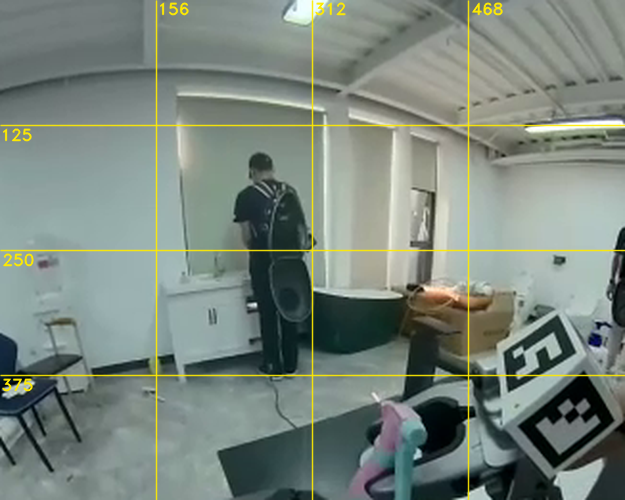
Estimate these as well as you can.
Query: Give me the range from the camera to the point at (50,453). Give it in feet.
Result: approximately 3.3 feet
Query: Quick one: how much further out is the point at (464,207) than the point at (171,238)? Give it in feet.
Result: approximately 5.5 feet
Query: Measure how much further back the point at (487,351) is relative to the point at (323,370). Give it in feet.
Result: approximately 1.3 feet
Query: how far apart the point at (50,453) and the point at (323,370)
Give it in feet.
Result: approximately 6.7 feet
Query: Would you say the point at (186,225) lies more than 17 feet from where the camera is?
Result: nope
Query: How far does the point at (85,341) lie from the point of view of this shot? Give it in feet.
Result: approximately 6.5 feet
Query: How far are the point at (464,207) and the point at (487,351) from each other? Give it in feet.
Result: approximately 7.3 feet
